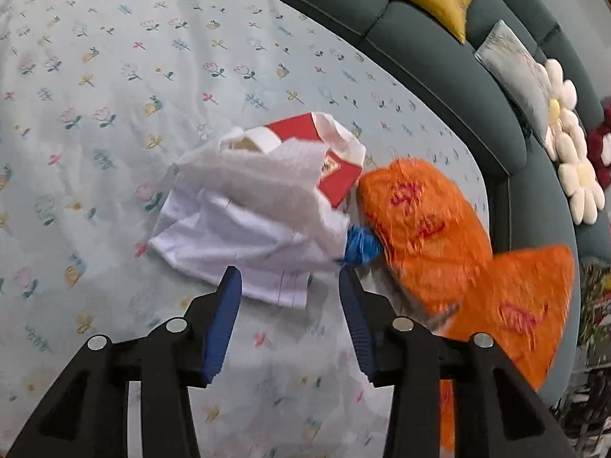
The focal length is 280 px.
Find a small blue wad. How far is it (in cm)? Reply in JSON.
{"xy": [360, 246], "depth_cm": 19.9}
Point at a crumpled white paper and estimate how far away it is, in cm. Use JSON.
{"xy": [242, 239], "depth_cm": 15.2}
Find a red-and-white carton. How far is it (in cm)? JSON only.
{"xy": [333, 171], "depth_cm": 20.0}
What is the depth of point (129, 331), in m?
0.136
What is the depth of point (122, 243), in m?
0.154
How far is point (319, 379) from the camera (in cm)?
17.1
